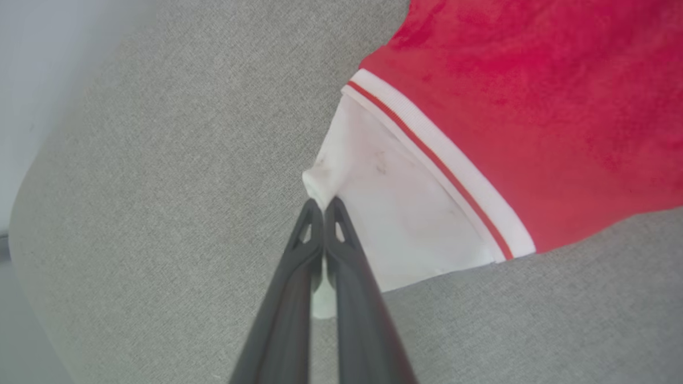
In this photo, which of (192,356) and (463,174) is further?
(192,356)

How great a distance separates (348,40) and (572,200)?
0.157 meters

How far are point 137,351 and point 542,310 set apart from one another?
0.957ft

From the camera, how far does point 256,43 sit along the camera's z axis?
182 millimetres

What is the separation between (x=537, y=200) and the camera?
14.8 cm

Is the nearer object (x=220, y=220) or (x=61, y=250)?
(x=220, y=220)

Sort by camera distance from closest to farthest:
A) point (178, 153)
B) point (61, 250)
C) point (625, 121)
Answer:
point (625, 121) < point (178, 153) < point (61, 250)

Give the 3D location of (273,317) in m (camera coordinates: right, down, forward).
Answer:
(-0.015, 0.028, 0.062)

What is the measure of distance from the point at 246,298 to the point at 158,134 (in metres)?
0.137

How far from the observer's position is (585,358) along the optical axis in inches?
6.19

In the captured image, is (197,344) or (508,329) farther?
(197,344)

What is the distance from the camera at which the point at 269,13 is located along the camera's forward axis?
0.180m

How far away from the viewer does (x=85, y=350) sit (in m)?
0.234

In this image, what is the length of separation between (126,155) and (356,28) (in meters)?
0.196

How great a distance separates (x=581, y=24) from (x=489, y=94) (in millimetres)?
63

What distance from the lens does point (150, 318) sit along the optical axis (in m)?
0.210

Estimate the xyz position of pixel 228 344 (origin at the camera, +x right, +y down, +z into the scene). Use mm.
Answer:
(-79, 108, 195)

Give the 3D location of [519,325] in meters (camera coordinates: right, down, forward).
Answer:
(0.103, 0.077, 0.160)

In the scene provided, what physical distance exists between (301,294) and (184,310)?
18.1 cm

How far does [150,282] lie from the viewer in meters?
0.208

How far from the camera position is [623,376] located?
0.157 m

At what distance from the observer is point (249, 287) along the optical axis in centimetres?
18.9

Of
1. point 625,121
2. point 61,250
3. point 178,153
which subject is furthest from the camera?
point 61,250
